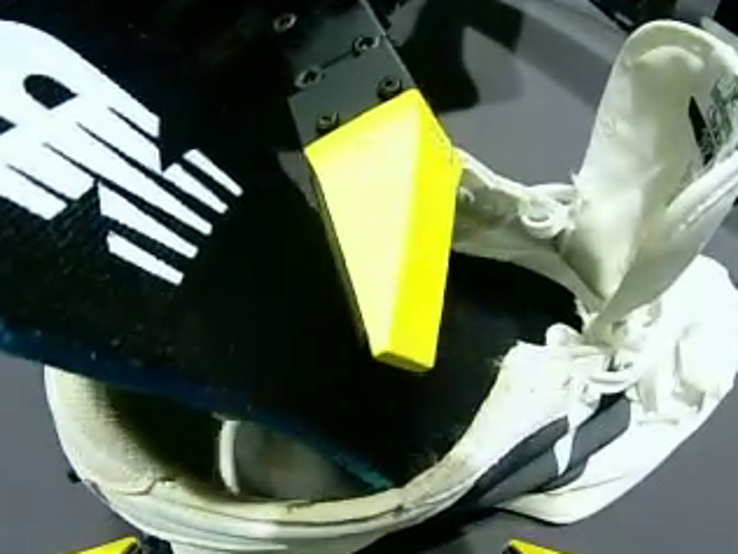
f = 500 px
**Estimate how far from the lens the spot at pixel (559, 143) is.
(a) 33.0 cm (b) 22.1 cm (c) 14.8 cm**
a

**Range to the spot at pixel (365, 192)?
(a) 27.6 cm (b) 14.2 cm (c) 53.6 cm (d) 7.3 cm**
d

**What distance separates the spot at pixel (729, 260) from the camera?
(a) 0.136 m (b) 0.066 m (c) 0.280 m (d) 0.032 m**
c

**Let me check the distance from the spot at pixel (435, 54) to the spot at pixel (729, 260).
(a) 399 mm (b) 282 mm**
b

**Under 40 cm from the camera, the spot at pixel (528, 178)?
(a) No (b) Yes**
b

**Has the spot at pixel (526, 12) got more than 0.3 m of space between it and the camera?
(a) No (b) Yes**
b

